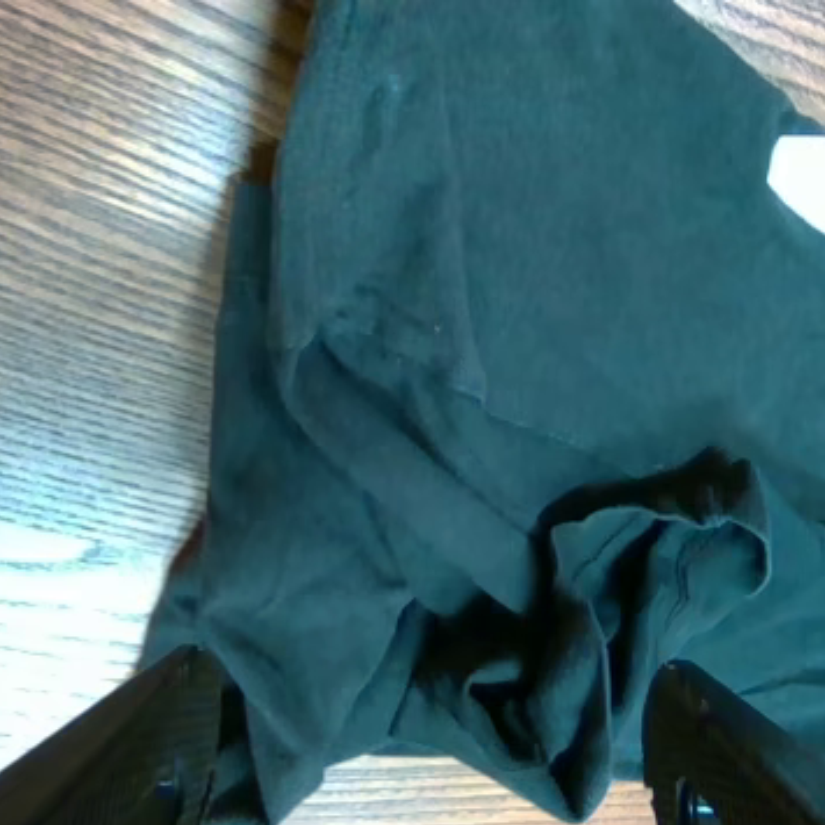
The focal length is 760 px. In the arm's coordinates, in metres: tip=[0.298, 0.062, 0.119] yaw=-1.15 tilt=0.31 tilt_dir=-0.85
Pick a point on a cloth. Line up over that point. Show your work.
Cloth: pixel (628, 438)
Where the gripper would land: (300, 383)
Error right in the image ≈ 0.108 m
Error up in the image ≈ -0.030 m
Image right, in the arm's axes = (cos(yaw), sin(yaw)) = (cos(-1.15), sin(-1.15)) = (0.408, -0.913)
Image up, in the arm's axes = (-sin(yaw), cos(yaw)) = (0.913, 0.408)
Move = error right × image right + error up × image up = 0.108 × (0.408, -0.913) + (-0.030) × (0.913, 0.408) = (0.017, -0.111) m
Goal = tip + move = (0.298, 0.062) + (0.017, -0.111) = (0.315, -0.049) m
Distance to move = √(0.017² + (-0.111)²) = 0.112 m
Lined up before the move (within 0.02 m)? 0.112 ≥ 0.02, so no
